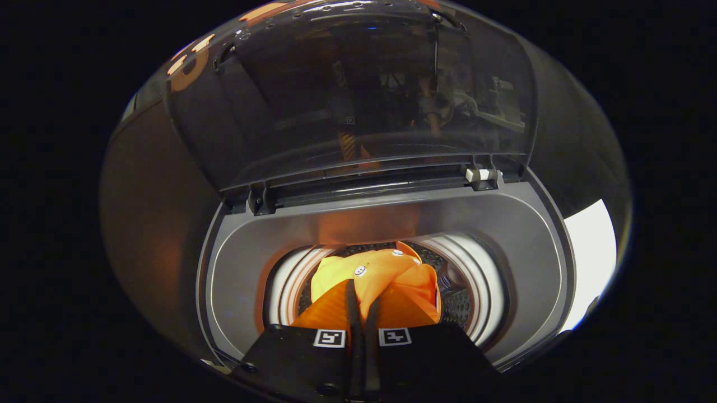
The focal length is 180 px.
Going straight from the surface at column 299, row 139 to the surface at column 393, row 298 covers 17.4 cm.
Going straight from the surface at column 299, row 136 to the surface at column 213, row 184 covers 15.7 cm.
Going straight from the surface at column 305, row 121 to the surface at column 279, row 129 covers 2.8 cm.
The z-distance from the camera to the surface at column 327, row 135 is 15.5 cm.
When the surface at column 393, row 298 and the surface at column 299, row 139 are compared by distance to the camera, the closer is the surface at column 393, row 298.
The surface at column 279, row 129 appears at a camera distance of 14.6 cm.
